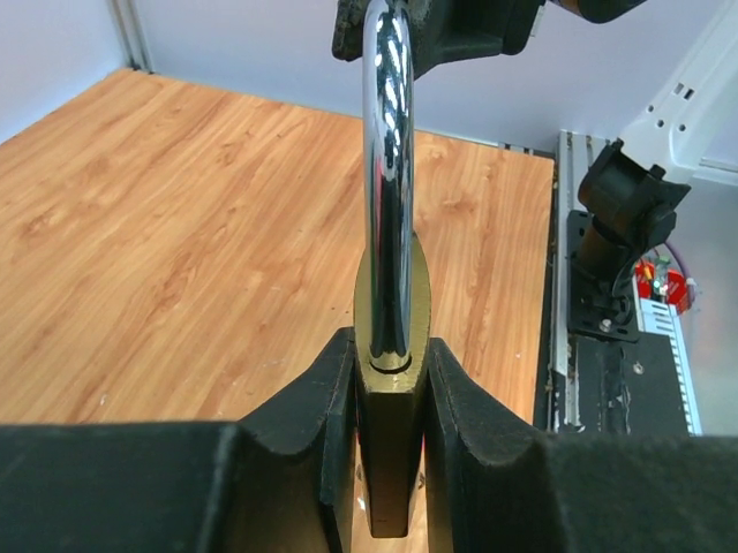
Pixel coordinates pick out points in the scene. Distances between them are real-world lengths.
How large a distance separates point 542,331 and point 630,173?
0.173 m

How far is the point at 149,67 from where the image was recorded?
890 millimetres

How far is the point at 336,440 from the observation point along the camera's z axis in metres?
0.070

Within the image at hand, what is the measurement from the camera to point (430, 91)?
0.787 metres

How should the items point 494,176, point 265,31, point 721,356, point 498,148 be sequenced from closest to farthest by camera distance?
point 721,356, point 494,176, point 498,148, point 265,31

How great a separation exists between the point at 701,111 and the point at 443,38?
0.372 metres

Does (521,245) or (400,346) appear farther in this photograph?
(521,245)

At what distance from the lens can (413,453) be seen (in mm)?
103

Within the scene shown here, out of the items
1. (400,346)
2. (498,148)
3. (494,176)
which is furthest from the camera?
(498,148)

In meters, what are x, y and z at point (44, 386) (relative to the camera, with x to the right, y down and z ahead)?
(-0.270, 0.092, 0.425)

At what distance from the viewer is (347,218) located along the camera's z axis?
1.956ft

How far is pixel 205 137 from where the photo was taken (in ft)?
2.295

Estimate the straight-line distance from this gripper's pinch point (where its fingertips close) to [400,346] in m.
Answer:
0.057

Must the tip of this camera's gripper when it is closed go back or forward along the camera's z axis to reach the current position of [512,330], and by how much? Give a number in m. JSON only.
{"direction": "forward", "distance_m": 0.341}

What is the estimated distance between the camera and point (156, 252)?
0.541 meters

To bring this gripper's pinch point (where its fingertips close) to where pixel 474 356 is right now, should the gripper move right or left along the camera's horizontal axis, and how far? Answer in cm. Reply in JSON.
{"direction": "right", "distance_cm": 9.3}

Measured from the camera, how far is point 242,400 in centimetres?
42.4

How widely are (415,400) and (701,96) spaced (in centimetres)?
42.9

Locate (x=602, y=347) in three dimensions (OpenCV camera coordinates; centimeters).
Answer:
(23.0, 7.0, 47.7)

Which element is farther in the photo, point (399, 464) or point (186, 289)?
point (186, 289)

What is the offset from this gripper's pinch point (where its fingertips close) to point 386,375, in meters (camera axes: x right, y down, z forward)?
(-0.004, -0.001, -0.054)

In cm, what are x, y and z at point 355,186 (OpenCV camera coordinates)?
(-1.6, -11.6, 64.2)

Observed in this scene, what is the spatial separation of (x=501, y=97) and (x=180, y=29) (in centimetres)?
53.2

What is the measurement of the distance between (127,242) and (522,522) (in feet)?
1.912

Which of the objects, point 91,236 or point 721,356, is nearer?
point 721,356

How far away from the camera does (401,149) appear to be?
3.07 inches

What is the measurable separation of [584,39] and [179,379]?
66.7 cm
